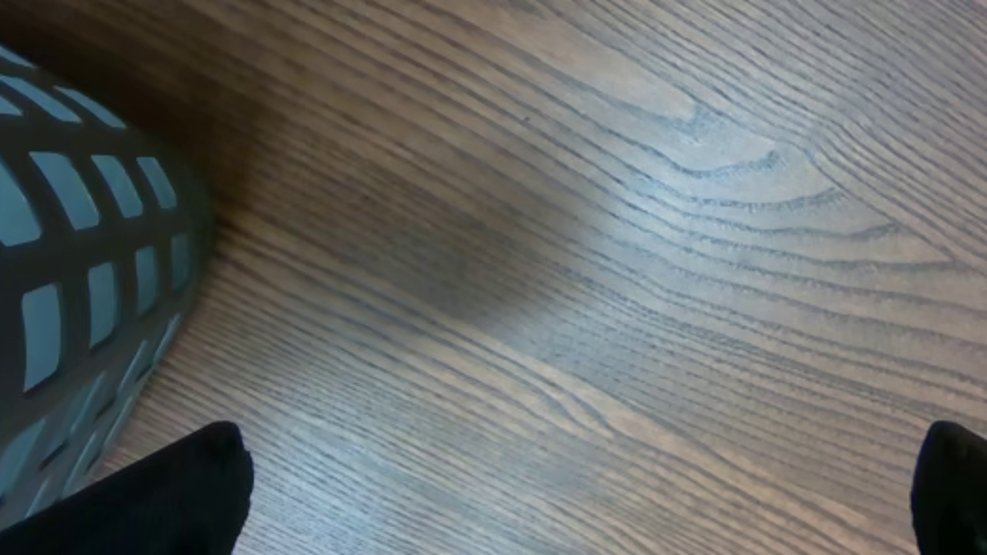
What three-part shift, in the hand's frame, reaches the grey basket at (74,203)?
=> Left: 4.2 inches, up: 0.8 inches and forward: 2.2 inches.
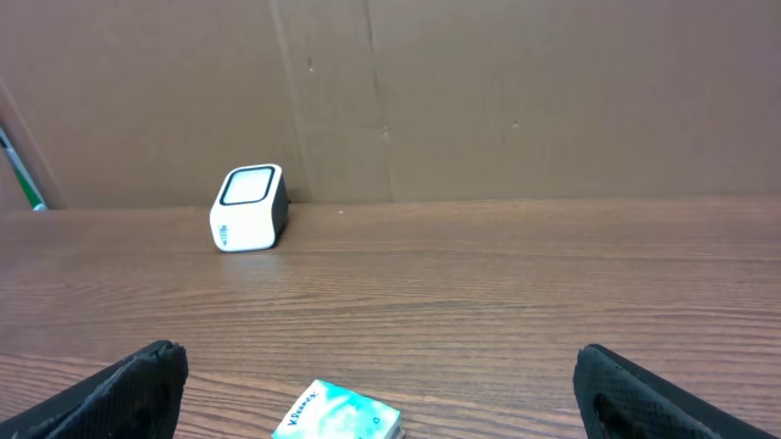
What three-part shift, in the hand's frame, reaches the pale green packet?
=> Left: 1.4 inches, down: 6.2 inches and forward: 4.5 inches.
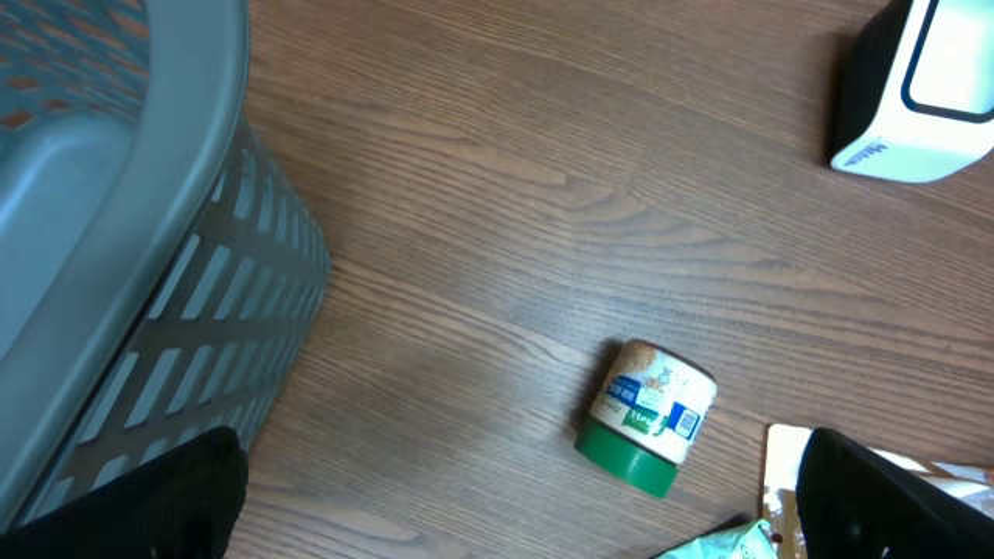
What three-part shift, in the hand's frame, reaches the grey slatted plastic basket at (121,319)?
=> Left: 2.9 inches, up: 0.9 inches and forward: 0.5 inches.
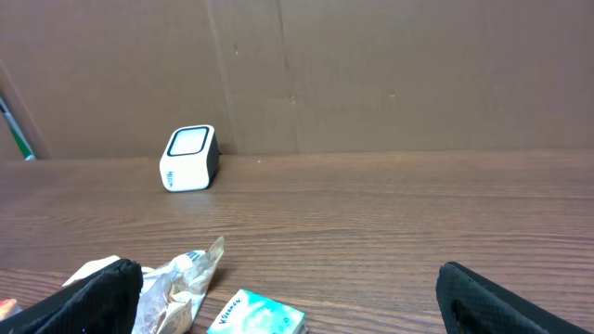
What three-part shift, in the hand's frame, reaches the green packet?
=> Left: 1.5 inches, down: 6.3 inches and forward: 4.5 inches.
